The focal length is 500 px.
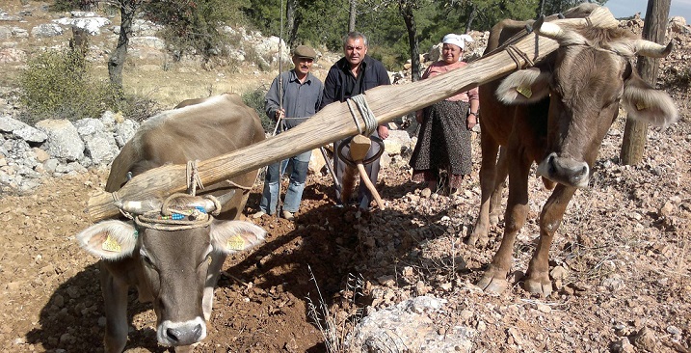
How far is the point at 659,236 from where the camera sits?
4.86 metres

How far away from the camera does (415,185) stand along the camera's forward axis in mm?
7617

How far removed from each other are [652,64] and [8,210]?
29.3ft

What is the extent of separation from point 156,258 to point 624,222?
178 inches

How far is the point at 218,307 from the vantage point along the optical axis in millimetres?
5000

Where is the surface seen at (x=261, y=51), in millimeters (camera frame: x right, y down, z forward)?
(-5056, -7526, 30312)

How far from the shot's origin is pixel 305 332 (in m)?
4.45

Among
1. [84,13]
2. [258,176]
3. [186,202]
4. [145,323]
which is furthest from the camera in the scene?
[84,13]

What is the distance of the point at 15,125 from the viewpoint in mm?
8172

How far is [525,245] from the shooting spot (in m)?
4.86

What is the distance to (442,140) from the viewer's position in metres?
6.86

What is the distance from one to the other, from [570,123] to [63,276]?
202 inches

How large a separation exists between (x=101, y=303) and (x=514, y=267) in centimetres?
400

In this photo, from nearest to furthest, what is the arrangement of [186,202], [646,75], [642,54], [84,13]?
[186,202]
[642,54]
[646,75]
[84,13]

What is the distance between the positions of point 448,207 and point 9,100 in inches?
439

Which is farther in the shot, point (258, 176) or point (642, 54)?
point (258, 176)

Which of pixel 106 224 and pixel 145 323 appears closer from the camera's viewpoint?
pixel 106 224

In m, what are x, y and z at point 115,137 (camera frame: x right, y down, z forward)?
(-4.24, -0.72, 9.26)

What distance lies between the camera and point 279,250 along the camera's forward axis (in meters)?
5.86

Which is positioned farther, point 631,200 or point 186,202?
point 631,200

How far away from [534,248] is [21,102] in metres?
10.7

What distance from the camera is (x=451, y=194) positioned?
22.5 feet

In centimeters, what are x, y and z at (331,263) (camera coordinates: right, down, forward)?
(-16, 98, 565)
